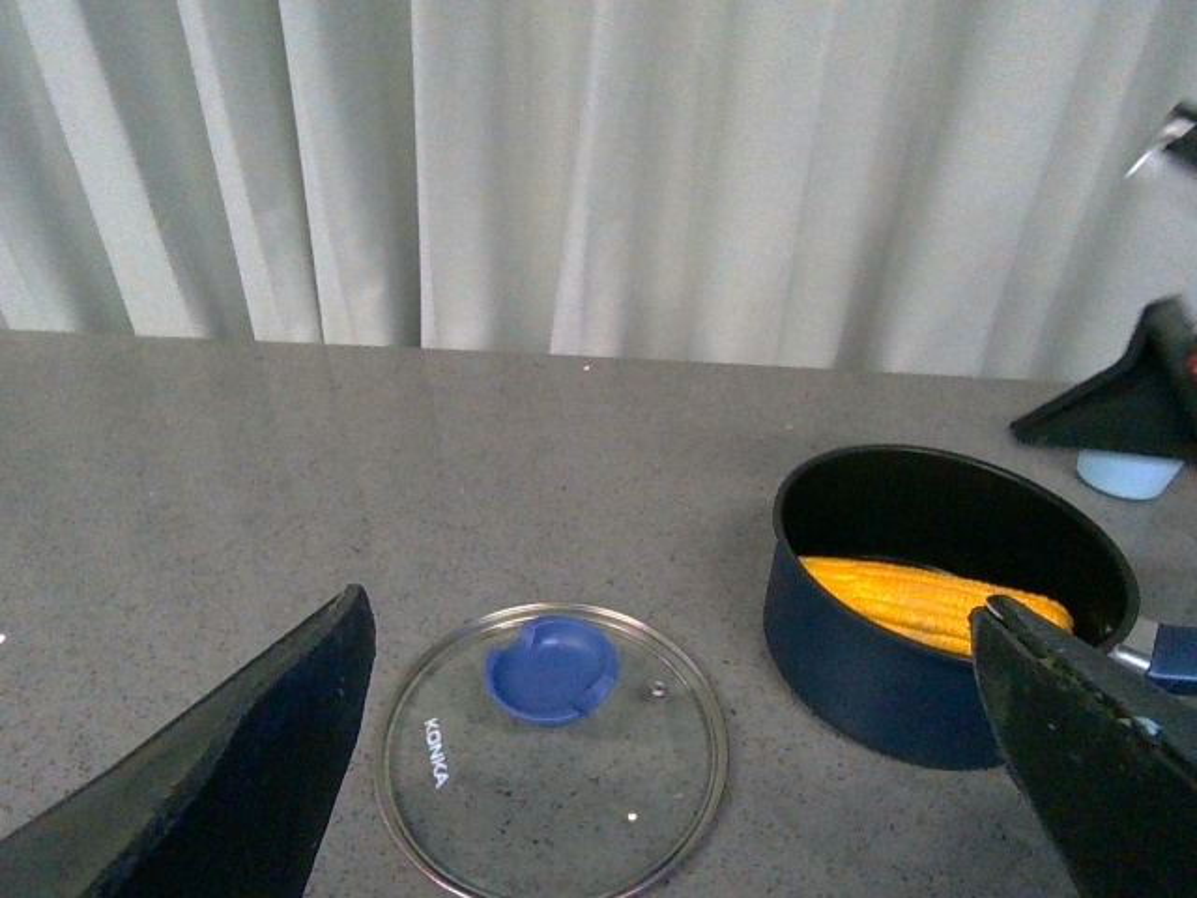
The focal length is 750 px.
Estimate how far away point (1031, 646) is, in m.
0.087
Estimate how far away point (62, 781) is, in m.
0.337
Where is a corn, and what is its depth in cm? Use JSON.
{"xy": [917, 603], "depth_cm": 37.3}
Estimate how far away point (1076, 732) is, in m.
0.080
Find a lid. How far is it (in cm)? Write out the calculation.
Location: (584, 805)
Edges: (380, 751), (726, 751)
Size in pixels = 726 − 380 = 346 px
True size ≈ 16.3 cm
Depth = focal length × true size / size in pixels = 750 × 16.3 / 346 = 35.3 cm
